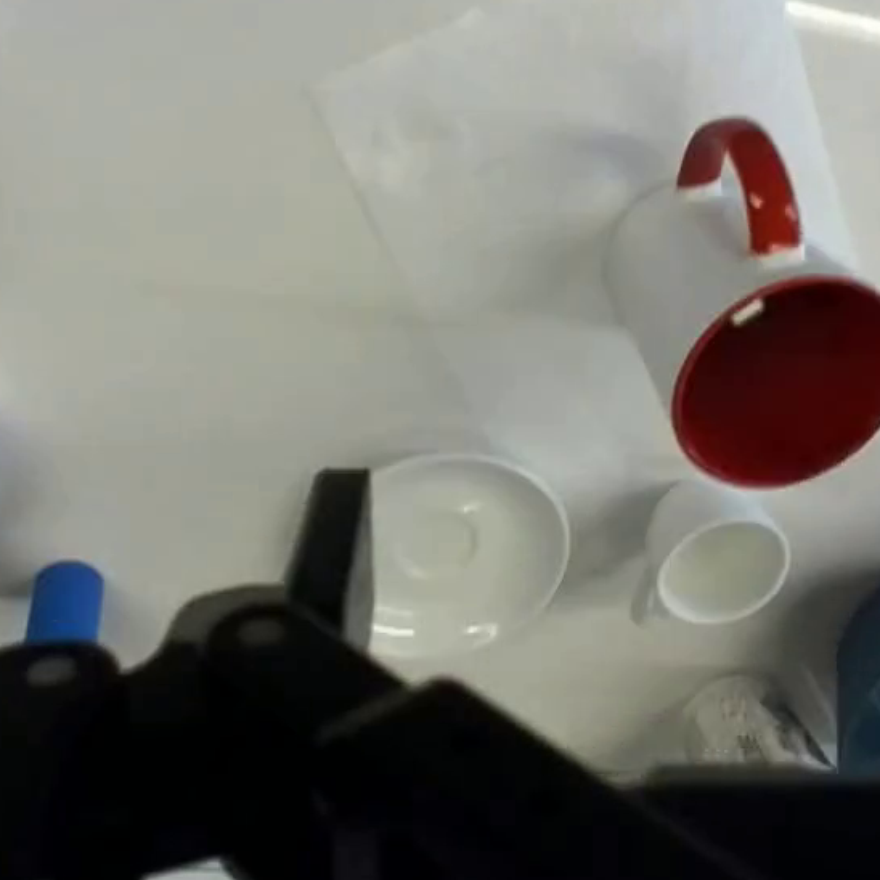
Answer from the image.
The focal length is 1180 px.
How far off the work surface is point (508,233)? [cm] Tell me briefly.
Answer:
Its height is 0.0 cm.
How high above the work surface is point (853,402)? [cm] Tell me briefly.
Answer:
Its height is 9.5 cm.
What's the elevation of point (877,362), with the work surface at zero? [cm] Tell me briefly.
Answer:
Its height is 9.7 cm.
